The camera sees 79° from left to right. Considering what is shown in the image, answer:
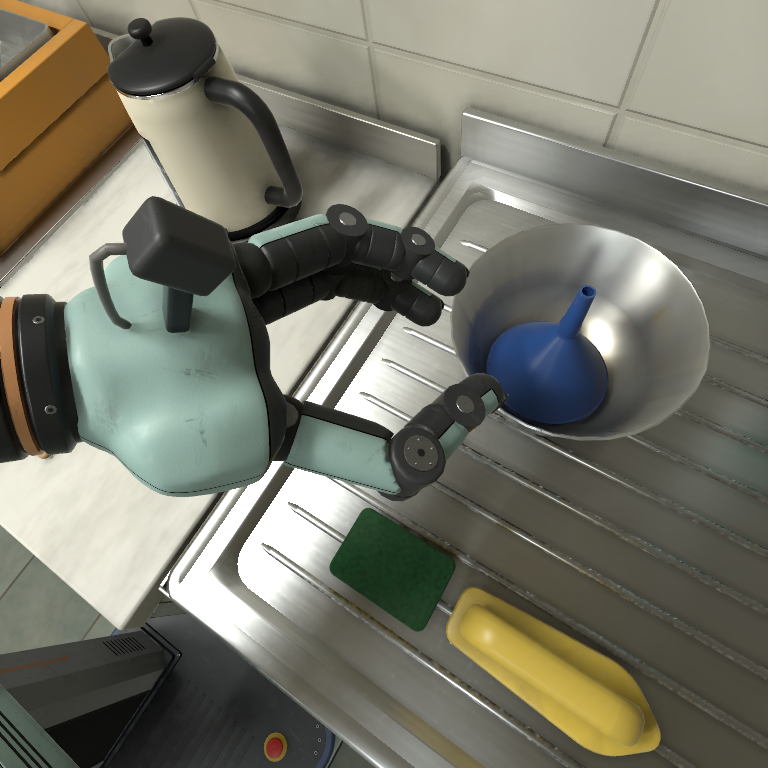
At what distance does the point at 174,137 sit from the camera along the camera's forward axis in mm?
507

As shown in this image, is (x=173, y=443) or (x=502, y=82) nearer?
(x=173, y=443)

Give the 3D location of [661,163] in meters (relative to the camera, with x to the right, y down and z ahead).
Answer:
(0.291, -0.231, 0.487)

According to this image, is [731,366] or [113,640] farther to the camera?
[113,640]

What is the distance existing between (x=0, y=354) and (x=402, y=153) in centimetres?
60.9

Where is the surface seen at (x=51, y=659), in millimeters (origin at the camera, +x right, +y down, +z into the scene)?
(-537, 445, 752)

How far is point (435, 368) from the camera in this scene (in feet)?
1.641

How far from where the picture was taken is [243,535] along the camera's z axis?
1.488 feet

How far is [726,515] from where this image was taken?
41.2 centimetres

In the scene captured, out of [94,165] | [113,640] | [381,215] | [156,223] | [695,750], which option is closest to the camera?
[156,223]

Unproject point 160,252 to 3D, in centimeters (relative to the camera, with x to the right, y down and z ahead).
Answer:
(-5.9, -3.5, 12.3)

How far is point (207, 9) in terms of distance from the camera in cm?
64.7

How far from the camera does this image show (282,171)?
1.753ft

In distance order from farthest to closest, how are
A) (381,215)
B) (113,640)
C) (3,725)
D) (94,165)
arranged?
(113,640)
(94,165)
(381,215)
(3,725)

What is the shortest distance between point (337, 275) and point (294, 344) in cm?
33.2

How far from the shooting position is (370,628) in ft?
1.350

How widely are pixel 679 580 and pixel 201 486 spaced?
0.412m

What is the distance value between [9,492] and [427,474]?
589 mm

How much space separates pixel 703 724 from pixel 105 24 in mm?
1224

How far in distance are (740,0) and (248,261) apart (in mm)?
431

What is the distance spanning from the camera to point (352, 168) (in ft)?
2.253

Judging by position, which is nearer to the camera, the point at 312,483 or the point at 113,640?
the point at 312,483

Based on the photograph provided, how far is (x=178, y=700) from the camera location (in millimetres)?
971
